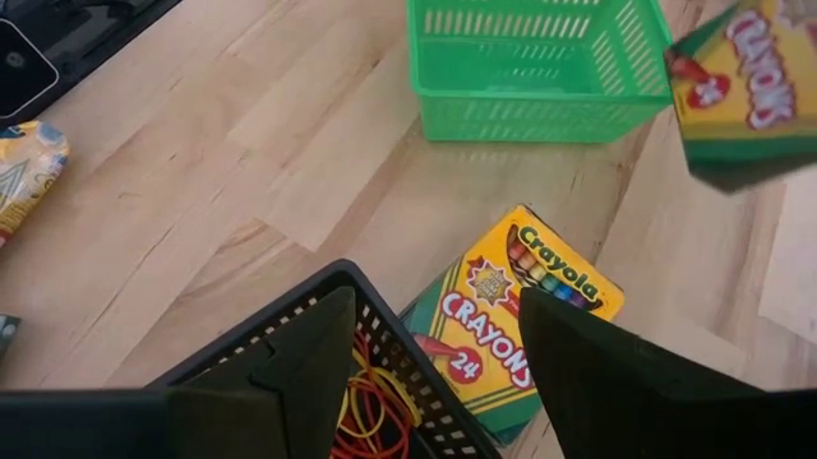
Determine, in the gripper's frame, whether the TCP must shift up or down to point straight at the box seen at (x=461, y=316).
Down
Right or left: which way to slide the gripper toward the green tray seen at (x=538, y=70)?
Right
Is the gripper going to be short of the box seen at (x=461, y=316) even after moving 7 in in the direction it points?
Nope
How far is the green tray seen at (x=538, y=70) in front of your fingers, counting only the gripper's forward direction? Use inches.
Around 8.7 in
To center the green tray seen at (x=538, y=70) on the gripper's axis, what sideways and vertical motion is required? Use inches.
3.3 in right / 2.4 in up
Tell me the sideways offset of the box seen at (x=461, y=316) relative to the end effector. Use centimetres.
1.6 cm right
